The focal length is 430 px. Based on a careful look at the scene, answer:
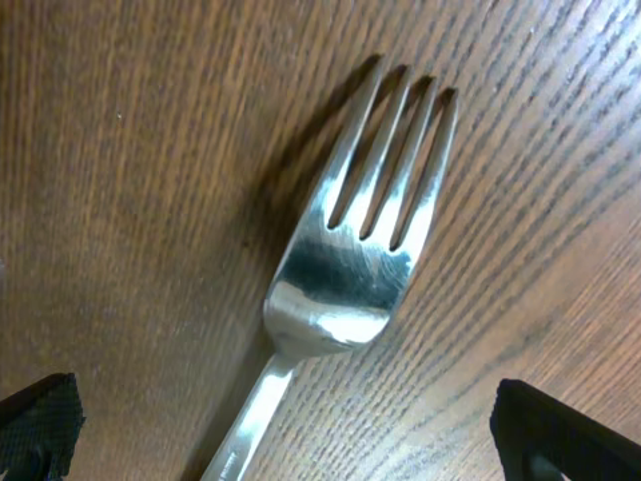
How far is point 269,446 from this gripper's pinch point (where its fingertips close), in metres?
0.053

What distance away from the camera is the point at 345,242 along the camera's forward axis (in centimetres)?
8.9

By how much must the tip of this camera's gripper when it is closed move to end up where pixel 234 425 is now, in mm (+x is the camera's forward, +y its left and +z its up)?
(30, 17, -20)

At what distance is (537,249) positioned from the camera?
0.355 ft

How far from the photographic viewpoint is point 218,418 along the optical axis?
0.424 feet

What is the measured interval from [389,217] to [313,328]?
0.029m

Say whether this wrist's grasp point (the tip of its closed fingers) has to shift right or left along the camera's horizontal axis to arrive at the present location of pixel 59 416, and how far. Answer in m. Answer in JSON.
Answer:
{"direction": "left", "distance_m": 0.044}

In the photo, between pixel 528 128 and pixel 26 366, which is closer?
pixel 528 128

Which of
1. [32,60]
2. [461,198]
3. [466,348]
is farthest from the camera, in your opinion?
[466,348]

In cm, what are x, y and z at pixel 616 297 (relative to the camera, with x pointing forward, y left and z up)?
(11.7, -7.5, -1.4)

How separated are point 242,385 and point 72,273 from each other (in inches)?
2.19

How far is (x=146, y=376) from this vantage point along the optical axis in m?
0.120

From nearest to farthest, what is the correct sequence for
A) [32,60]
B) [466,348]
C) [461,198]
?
1. [32,60]
2. [461,198]
3. [466,348]

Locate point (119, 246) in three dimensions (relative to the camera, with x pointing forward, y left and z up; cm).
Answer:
(10.0, 4.8, -0.1)

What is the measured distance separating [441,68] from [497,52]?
11 millimetres

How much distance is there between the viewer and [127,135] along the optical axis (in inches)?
3.49

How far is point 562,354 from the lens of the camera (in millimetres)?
125

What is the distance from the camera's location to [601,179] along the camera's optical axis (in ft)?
0.331

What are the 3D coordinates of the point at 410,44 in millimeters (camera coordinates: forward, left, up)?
(85, -17, 38)

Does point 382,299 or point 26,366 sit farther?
point 26,366

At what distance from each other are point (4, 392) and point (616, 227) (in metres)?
0.170

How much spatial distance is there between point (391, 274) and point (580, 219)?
0.049m

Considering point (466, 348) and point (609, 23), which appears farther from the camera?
point (466, 348)

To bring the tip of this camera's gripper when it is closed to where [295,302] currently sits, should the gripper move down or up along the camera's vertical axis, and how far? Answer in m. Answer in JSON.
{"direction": "up", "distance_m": 0.021}

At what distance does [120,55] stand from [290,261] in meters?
0.053

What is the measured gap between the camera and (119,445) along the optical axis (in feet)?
0.436

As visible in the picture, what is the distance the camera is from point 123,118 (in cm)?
8.7
